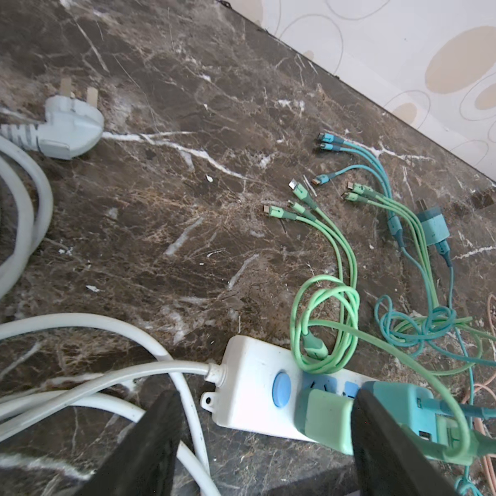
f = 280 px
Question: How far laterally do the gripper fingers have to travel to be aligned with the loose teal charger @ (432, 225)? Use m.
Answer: right 0.233

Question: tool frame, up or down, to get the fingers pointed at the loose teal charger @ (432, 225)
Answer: down

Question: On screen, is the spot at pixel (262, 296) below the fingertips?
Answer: no

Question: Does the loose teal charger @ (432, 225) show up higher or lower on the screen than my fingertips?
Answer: higher

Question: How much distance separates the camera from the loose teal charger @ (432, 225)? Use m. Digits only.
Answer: 0.379

